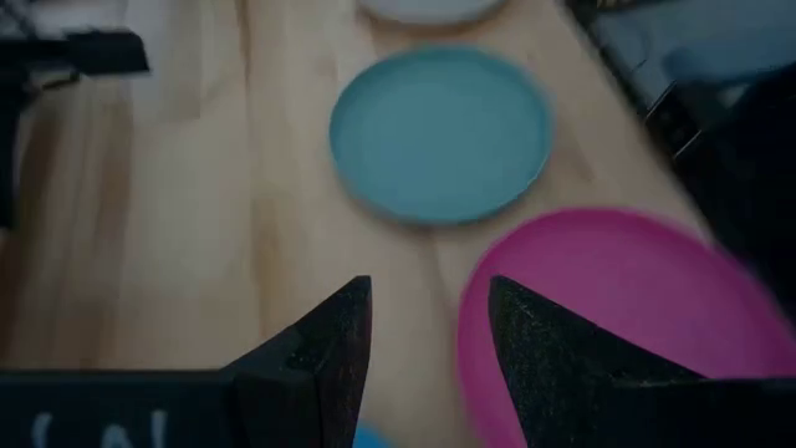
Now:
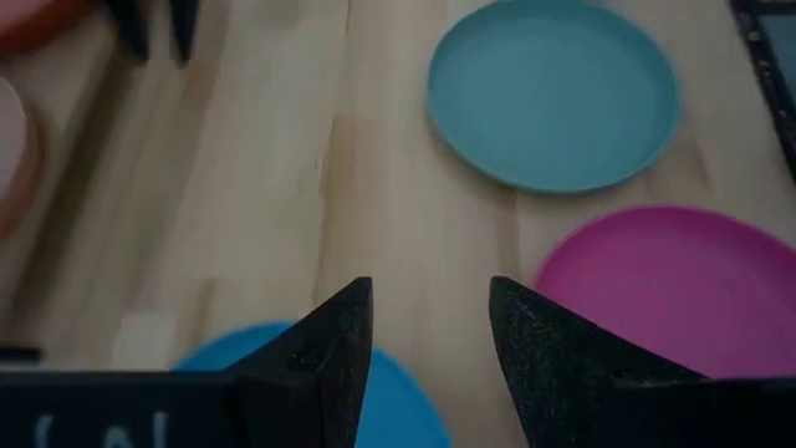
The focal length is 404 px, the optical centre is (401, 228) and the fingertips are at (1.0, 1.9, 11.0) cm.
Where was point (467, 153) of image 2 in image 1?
[379, 203]
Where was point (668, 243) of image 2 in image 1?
[571, 242]
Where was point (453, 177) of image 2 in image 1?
[373, 226]
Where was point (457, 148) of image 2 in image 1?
[369, 200]
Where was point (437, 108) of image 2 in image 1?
[345, 167]
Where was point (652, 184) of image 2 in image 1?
[544, 192]
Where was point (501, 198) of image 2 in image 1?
[420, 235]
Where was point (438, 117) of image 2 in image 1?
[347, 174]
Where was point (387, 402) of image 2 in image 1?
out of view
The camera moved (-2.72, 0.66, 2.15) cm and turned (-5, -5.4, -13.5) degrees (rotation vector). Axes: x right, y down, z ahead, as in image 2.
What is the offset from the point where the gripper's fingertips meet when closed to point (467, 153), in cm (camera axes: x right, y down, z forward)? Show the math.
Same point in image 1: (379, 203)
Lens distortion: small
Corrected for the turn = (379, 203) rotated by (5, 5.4, 13.5) degrees = (427, 168)
Disparity in x = 427 - 467 = -40 px
Pixels from centre = 427 - 401 = 26 px
Depth = (focal length * move right - pixels from centre * move ahead) / disparity = (404 * (-2.72) - 26 * 2.15) / (-40) = (-1098.88 - 55.9) / (-40) = -1154.78 / (-40) = 28.9 cm
Right of the camera = (x - centre x) * depth / focal length = (467 - 401) * 28.9 / 404 = 4.7 cm
Down from the camera = (y - centre y) * depth / focal length = (153 - 228) * 28.9 / 404 = -5.4 cm
From the fingertips = (right, down, depth) - fingertips = (4.7, -5.4, 28.9) - (1.0, 1.9, 11.0) = (3.7, -7.3, 17.9) cm
Between the fingers? no
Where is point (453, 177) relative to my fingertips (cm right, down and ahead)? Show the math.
Same point in image 1: (373, 226)
Lens distortion: small
Corrected for the turn = (373, 226) rotated by (5, 5.4, 13.5) degrees = (416, 189)
Disparity in x = 416 - 453 = -37 px
Pixels from centre = 416 - 401 = 15 px
Depth = (focal length * move right - pixels from centre * move ahead) / disparity = (404 * (-2.72) - 15 * 2.15) / (-37) = (-1098.88 - 32.25) / (-37) = -1131.13 / (-37) = 30.6 cm
Right of the camera = (x - centre x) * depth / focal length = (453 - 401) * 30.6 / 404 = 3.9 cm
Down from the camera = (y - centre y) * depth / focal length = (177 - 228) * 30.6 / 404 = -3.9 cm
From the fingertips = (right, down, depth) - fingertips = (3.9, -3.9, 30.6) - (1.0, 1.9, 11.0) = (2.9, -5.8, 19.6) cm
Between the fingers? no
